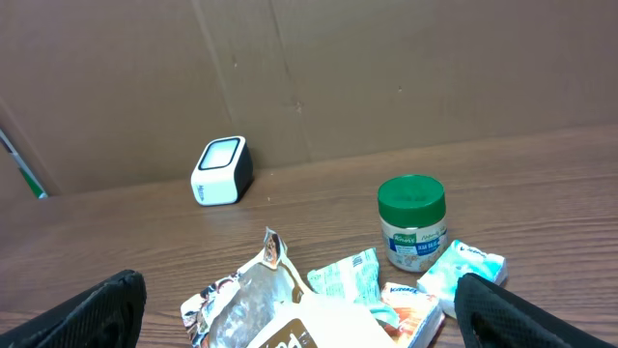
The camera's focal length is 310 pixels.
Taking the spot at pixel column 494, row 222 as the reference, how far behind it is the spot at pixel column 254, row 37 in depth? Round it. 21 cm
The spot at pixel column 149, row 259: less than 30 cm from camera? No
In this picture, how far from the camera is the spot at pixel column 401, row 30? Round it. 52 cm
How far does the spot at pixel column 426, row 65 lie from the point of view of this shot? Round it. 53 cm
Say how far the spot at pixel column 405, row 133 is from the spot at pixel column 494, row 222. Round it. 27 cm
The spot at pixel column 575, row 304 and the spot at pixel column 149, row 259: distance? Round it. 51 cm
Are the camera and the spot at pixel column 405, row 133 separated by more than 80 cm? No
